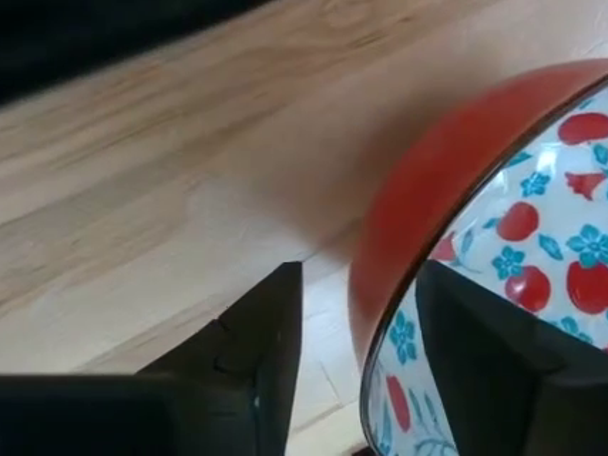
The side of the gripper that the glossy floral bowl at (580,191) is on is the right.
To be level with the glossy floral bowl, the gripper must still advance 26 millimeters.
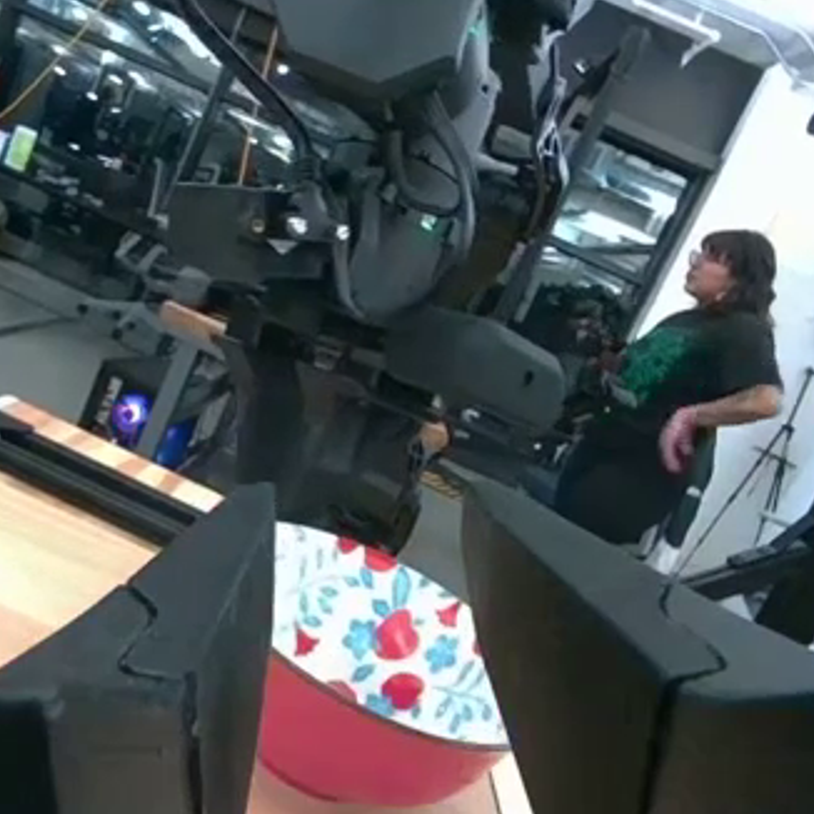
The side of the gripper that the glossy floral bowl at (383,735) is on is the right.
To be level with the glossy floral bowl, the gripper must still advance 74 millimeters.
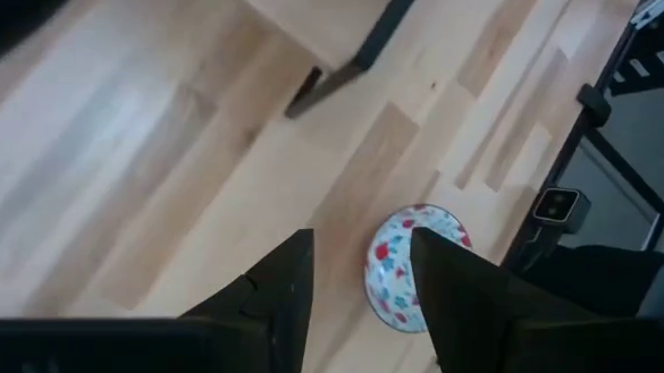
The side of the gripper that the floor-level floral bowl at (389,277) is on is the right.
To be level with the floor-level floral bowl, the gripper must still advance 200 millimeters.
